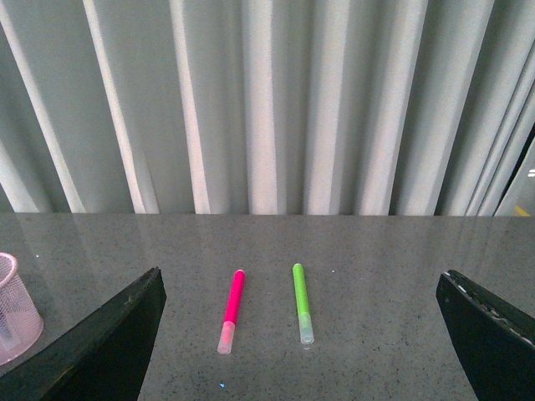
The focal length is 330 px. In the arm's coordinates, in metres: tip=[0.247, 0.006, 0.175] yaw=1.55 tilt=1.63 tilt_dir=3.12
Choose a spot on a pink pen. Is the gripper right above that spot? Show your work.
Pink pen: at (232, 307)
Going straight down, the gripper lands: below the picture
Gap right in the picture ≈ -0.062 m
Gap up in the picture ≈ 0.250 m
Picture right, in the arm's axes = (cos(yaw), sin(yaw)) = (cos(1.55), sin(1.55)) = (0.021, 1.000)
Picture up, in the arm's axes = (-sin(yaw), cos(yaw)) = (-1.000, 0.021)
Move = gap right × picture right + gap up × picture up = -0.062 × (0.021, 1.000) + 0.250 × (-1.000, 0.021) = (-0.251, -0.057) m
New position = tip + move = (0.247, 0.006) + (-0.251, -0.057) = (-0.004, -0.051) m
Length of the move = √((-0.251)² + (-0.057)²) = 0.257 m
Lined up (within 0.02 m)? 0.257 ≥ 0.02, so no
